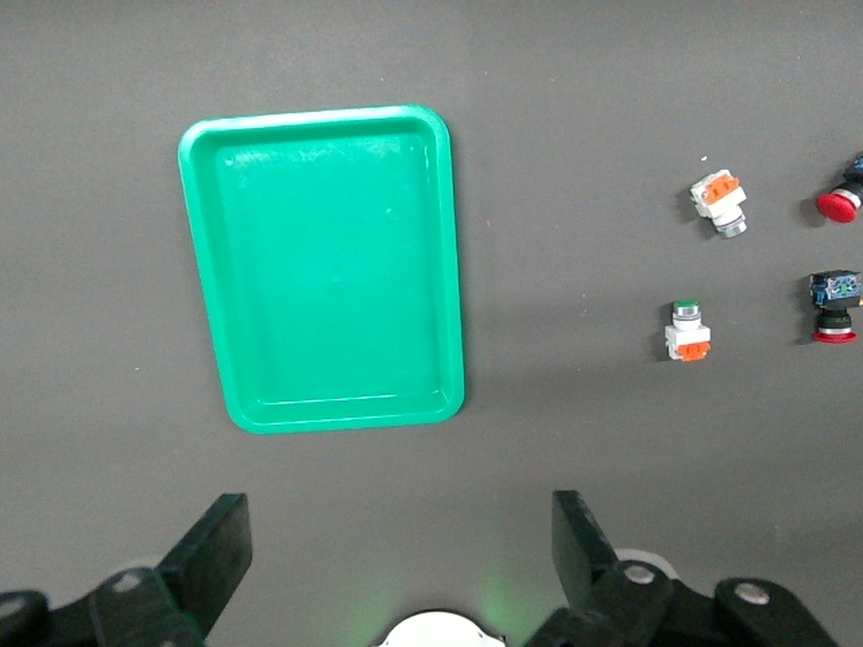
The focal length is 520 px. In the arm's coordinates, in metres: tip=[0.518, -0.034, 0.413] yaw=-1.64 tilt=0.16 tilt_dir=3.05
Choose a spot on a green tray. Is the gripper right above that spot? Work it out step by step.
Green tray: pixel (321, 214)
Spot straight below the gripper: (426, 292)
Gap right in the image: about -0.107 m
Gap up in the image: about 0.085 m
Image right, in the arm's axes = (cos(yaw), sin(yaw)) = (cos(-1.64), sin(-1.64)) = (-0.069, -0.998)
Image up, in the arm's axes = (-sin(yaw), cos(yaw)) = (0.998, -0.069)
Move = gap right * image right + gap up * image up = -0.107 * (-0.069, -0.998) + 0.085 * (0.998, -0.069) = (0.092, 0.101) m
Target = tip + move = (0.518, -0.034) + (0.092, 0.101) = (0.610, 0.067) m
Length of the move = sqrt(0.092^2 + 0.101^2) = 0.137 m
Lined up (within 0.02 m)? 0.137 >= 0.02, so no
